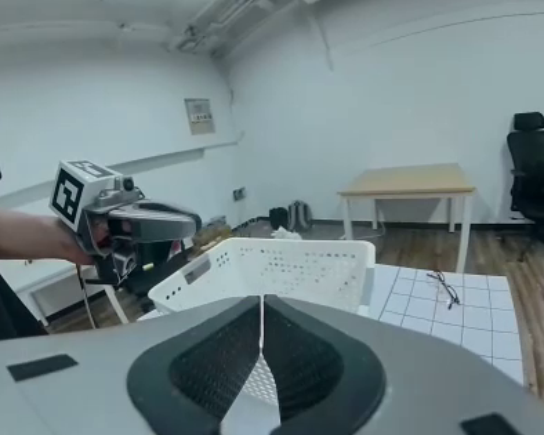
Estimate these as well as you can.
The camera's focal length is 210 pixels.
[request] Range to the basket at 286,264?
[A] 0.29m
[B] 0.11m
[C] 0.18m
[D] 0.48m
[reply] D
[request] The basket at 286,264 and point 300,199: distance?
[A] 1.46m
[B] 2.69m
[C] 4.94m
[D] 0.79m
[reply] B
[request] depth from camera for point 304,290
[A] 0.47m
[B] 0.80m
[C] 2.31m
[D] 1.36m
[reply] A
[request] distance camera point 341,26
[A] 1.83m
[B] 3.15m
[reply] A
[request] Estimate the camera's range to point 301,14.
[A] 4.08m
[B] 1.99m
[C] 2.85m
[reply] B
